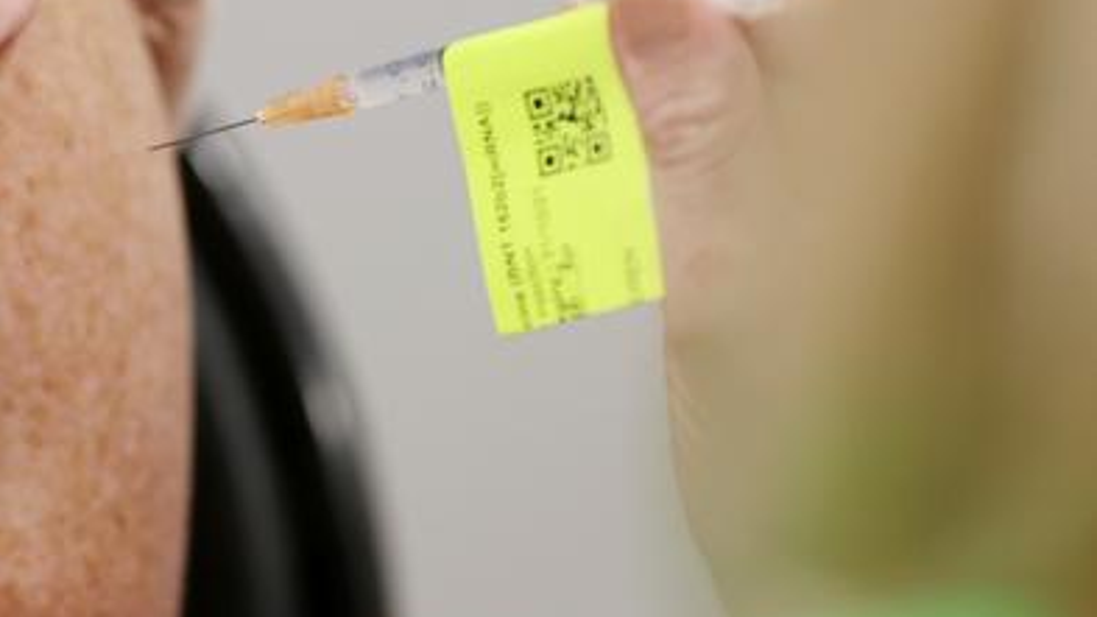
Measure longest side of the yellow label at column 554, row 171. Use centimetres. Answer in JSON. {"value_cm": 5.2}
Tell me the width of the yellow label at column 554, row 171 in the real world. Use centimetres. Answer in JSON. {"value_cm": 3.2}
Let me know the depth of the yellow label at column 554, row 171. Use centimetres. Answer in JSON. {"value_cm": 61.1}
